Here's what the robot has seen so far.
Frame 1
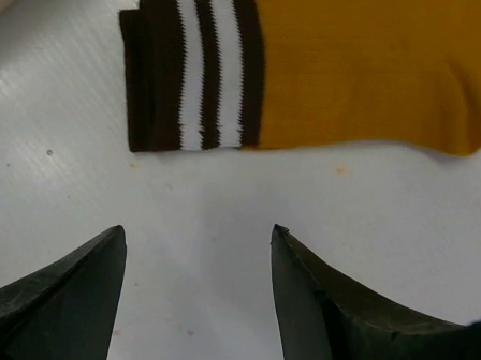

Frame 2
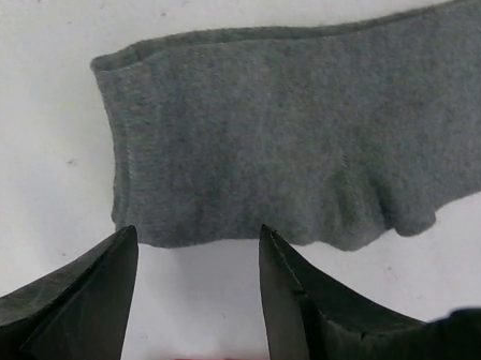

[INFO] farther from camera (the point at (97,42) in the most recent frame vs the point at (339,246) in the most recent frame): point at (339,246) in the most recent frame
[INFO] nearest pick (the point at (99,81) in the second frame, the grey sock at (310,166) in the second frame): point at (99,81) in the second frame
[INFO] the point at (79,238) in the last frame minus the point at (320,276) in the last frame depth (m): 0.079
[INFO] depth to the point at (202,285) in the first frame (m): 0.226
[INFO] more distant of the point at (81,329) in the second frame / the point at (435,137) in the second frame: point at (435,137) in the second frame
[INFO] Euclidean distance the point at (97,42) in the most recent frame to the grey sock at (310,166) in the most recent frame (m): 0.099
